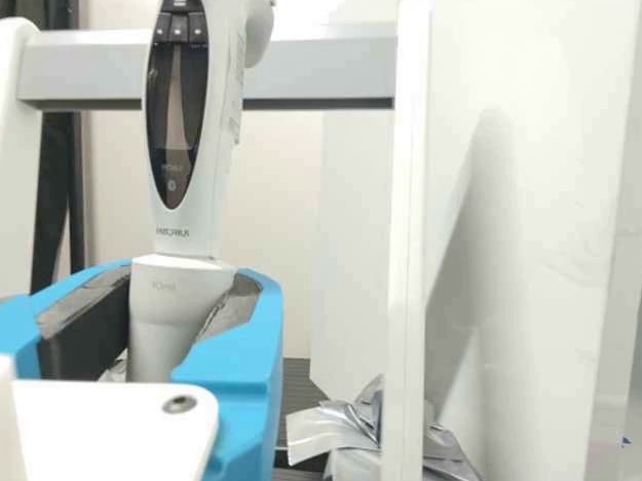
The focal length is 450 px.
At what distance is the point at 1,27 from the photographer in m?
0.308

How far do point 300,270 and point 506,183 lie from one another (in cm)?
79.0

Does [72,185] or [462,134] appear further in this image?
[72,185]

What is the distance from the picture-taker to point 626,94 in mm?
223

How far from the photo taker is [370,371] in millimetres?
427

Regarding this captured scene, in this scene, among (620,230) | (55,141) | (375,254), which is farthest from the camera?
(55,141)

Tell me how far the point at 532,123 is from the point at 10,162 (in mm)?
337

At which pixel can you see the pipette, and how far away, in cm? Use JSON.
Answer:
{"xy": [187, 226], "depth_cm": 12.3}

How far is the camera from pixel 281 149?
1.041m

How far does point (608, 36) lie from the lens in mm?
230

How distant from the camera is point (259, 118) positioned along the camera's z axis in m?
1.045

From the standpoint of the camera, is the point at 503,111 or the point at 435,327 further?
the point at 435,327

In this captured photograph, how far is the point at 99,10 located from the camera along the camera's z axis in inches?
43.16

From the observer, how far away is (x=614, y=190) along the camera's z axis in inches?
8.99

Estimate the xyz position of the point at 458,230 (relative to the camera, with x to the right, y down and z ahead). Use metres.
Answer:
(0.101, -0.007, 0.328)

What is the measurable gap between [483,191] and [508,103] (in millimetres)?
58

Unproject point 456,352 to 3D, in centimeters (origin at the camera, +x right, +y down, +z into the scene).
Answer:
(10.0, 8.3, 33.1)

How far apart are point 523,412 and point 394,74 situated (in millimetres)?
222
